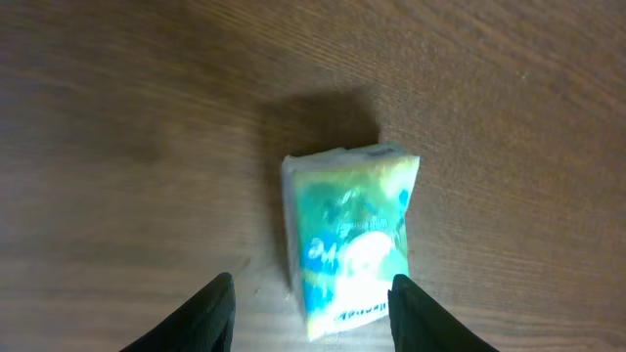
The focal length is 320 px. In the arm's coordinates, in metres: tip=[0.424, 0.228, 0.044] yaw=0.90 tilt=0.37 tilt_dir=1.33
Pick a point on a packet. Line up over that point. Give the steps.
Packet: at (346, 185)
Where the gripper would land: (271, 223)
Gap right in the image ≈ 0.021 m
Gap up in the image ≈ 0.025 m
Image right, in the arm's axes = (cos(yaw), sin(yaw)) = (cos(0.90), sin(0.90)) = (0.622, 0.783)
Image up, in the arm's axes = (-sin(yaw), cos(yaw)) = (-0.783, 0.622)
Move = gap right × image right + gap up × image up = 0.021 × (0.622, 0.783) + 0.025 × (-0.783, 0.622) = (-0.007, 0.032) m
Goal = tip + move = (0.424, 0.228) + (-0.007, 0.032) = (0.417, 0.260) m
Length of the move = √((-0.007)² + 0.032²) = 0.033 m
Lined up before the move (within 0.02 m)? 0.033 ≥ 0.02, so no
